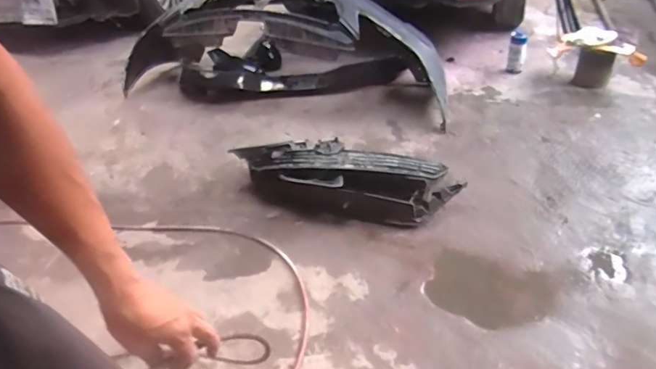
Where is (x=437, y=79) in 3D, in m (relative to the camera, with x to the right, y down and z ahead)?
(0.462, -0.441, 1.898)

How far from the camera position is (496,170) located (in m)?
1.756

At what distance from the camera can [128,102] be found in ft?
8.502

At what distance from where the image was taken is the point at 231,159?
1965mm

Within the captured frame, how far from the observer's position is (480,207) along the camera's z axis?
1626mm

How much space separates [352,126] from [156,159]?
885 mm

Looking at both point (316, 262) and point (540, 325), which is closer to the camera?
point (540, 325)

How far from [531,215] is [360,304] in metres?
0.689

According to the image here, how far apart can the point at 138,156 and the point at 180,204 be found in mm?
454

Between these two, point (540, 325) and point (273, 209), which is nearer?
point (540, 325)

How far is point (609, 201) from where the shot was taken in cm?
153.1

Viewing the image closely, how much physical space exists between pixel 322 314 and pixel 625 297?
88.0cm

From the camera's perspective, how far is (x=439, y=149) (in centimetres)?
191.1

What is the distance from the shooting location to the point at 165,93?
8.195ft

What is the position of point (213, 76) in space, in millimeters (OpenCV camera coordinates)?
(-619, -590, 2536)

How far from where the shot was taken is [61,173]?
17.58 inches

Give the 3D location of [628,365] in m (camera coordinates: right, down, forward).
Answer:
(0.759, 0.459, 1.133)

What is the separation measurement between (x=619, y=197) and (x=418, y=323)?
85.9cm

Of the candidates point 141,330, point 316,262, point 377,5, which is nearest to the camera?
point 141,330

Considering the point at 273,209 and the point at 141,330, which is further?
the point at 273,209

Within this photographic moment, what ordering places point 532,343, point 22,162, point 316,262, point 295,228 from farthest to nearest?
point 295,228
point 316,262
point 532,343
point 22,162

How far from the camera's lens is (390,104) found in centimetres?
214.8

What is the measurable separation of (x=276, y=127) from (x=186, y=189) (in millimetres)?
524
